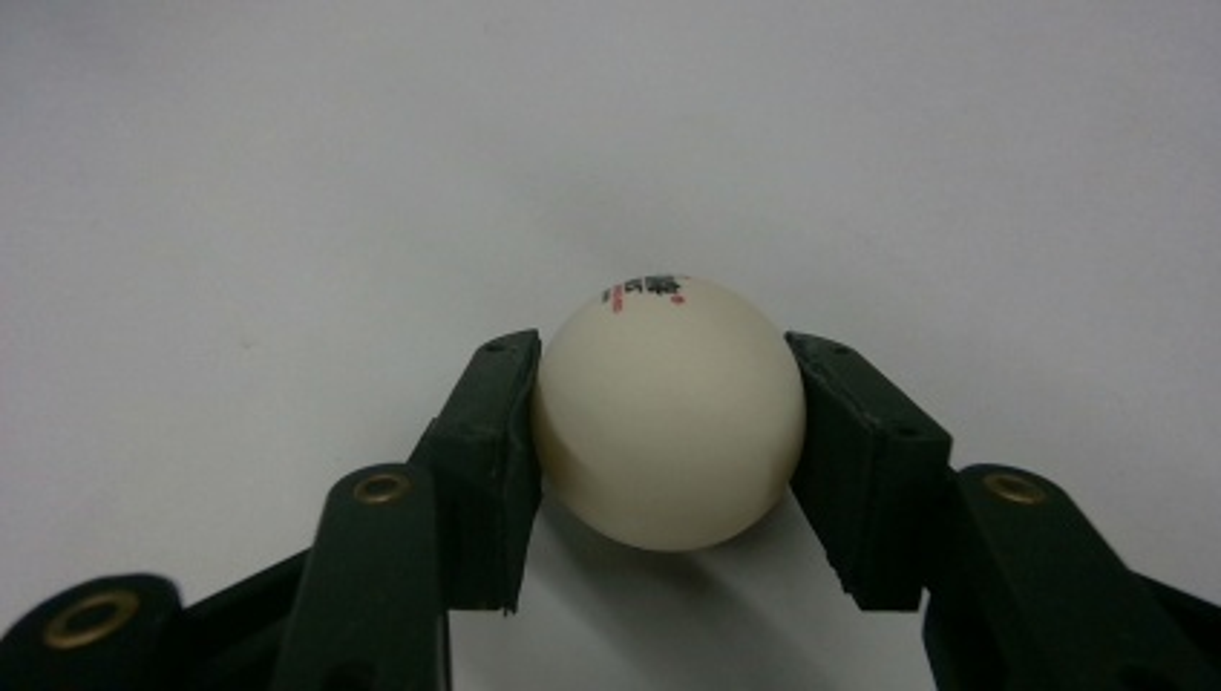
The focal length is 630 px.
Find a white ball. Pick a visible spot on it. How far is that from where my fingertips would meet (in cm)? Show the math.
Where the fingertips would meet: pixel (658, 381), depth ≈ 11.2 cm
White ball: pixel (666, 424), depth ≈ 7.0 cm
Ahead = object depth - fingertip depth = 7.0 - 11.2 = -4.2 cm
Right of the fingertips ≈ -0.2 cm
Down from the fingertips ≈ 0.2 cm
Total distance = √(ahead² + right² + down²) = √((-4.2)² + (-0.2)² + 0.2²) = 4.2 cm
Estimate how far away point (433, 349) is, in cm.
12.0
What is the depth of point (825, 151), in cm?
14.3
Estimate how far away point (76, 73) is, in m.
0.146
